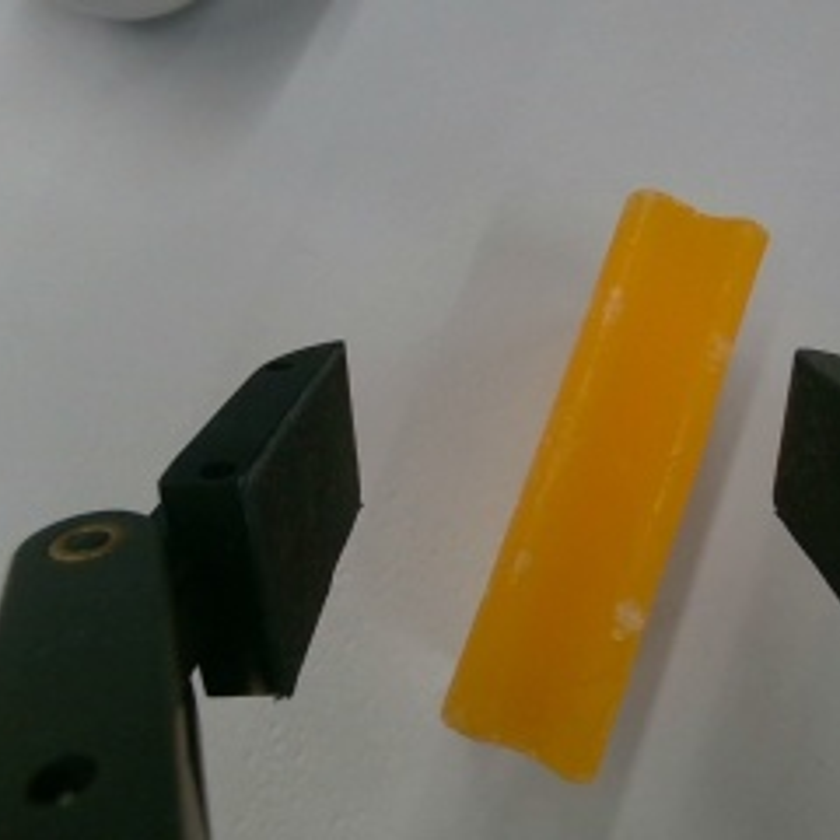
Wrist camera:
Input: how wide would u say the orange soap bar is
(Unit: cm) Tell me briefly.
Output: About 2.7 centimetres, judging by the image.
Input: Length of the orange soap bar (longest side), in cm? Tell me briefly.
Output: Around 10.0 centimetres, longest side.
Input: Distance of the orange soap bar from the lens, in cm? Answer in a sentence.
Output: It's about 12.9 centimetres away.
